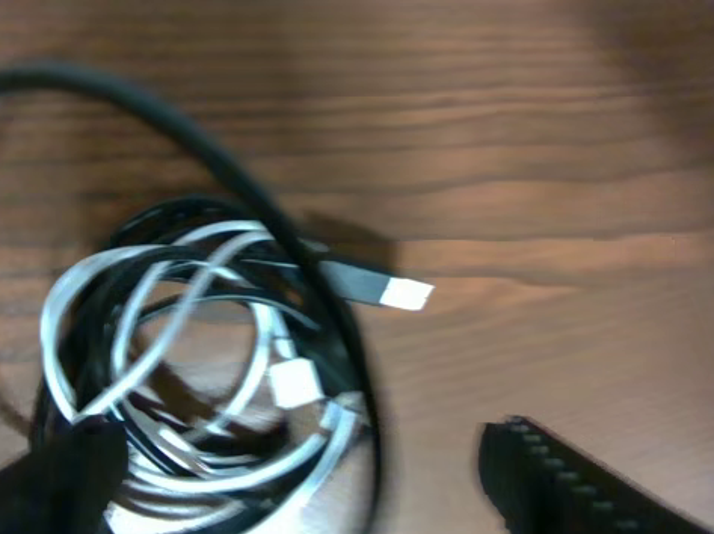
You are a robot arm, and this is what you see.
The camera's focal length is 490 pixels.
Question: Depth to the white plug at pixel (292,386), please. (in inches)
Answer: 6.4 in.

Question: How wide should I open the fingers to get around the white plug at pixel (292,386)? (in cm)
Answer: 1.5 cm.

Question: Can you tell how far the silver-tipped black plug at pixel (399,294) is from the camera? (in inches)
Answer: 7.5 in.

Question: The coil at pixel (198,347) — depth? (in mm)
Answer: 175 mm.

